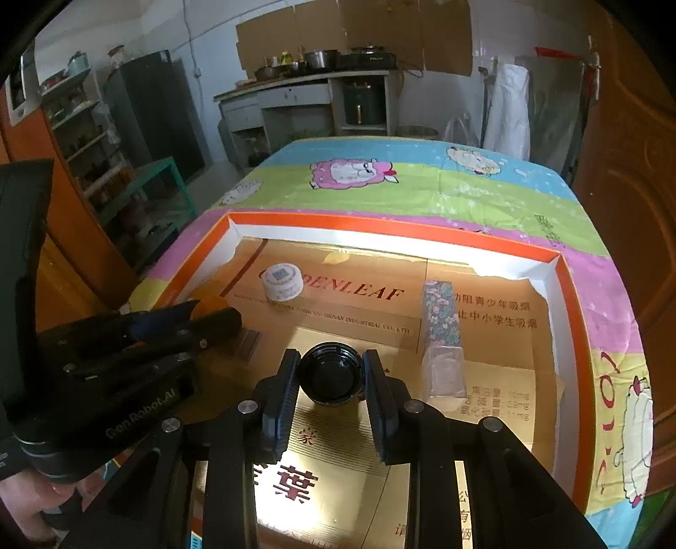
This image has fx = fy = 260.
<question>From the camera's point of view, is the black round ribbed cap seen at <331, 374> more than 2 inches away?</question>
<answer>Yes.</answer>
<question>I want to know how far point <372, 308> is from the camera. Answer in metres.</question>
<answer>I'd say 0.175 metres.</answer>
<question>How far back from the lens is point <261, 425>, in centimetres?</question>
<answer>Approximately 7.0 centimetres.</answer>
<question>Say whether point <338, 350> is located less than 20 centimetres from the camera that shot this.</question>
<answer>Yes.</answer>
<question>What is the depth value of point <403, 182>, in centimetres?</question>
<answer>Maybe 29.0 centimetres.</answer>
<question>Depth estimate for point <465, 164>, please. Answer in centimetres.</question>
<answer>Its depth is about 31.8 centimetres.</answer>
